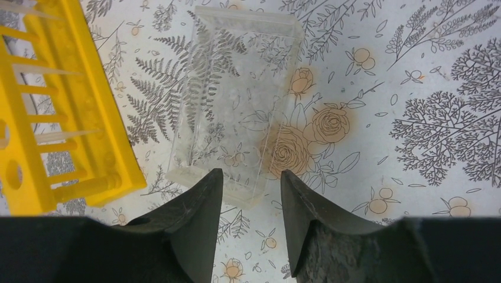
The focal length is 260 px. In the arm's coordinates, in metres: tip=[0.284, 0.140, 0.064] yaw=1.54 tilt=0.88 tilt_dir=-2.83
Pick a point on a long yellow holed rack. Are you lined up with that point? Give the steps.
Long yellow holed rack: at (109, 175)
Going straight down, the gripper lands at: (281, 162)
Error right in the image ≈ -0.165 m
Error up in the image ≈ -0.016 m
Image right, in the arm's axes = (cos(yaw), sin(yaw)) = (cos(1.54), sin(1.54)) = (0.031, 1.000)
Image up, in the arm's axes = (-sin(yaw), cos(yaw)) = (-1.000, 0.031)
Move = error right × image right + error up × image up = -0.165 × (0.031, 1.000) + (-0.016) × (-1.000, 0.031) = (0.011, -0.165) m
Target = tip + move = (0.284, 0.140) + (0.011, -0.165) = (0.295, -0.025) m
Length of the move = √(0.011² + (-0.165)²) = 0.165 m
Lined up (within 0.02 m)? 0.165 ≥ 0.02, so no
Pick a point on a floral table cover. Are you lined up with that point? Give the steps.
Floral table cover: at (389, 144)
Going straight down, the gripper lands at: (281, 162)
Error right in the image ≈ 0.077 m
Error up in the image ≈ 0.016 m
Image right, in the arm's axes = (cos(yaw), sin(yaw)) = (cos(1.54), sin(1.54)) = (0.031, 1.000)
Image up, in the arm's axes = (-sin(yaw), cos(yaw)) = (-1.000, 0.031)
Move = error right × image right + error up × image up = 0.077 × (0.031, 1.000) + 0.016 × (-1.000, 0.031) = (-0.014, 0.077) m
Target = tip + move = (0.284, 0.140) + (-0.014, 0.077) = (0.270, 0.217) m
Length of the move = √((-0.014)² + 0.077²) = 0.078 m
Lined up (within 0.02 m)? 0.078 ≥ 0.02, so no
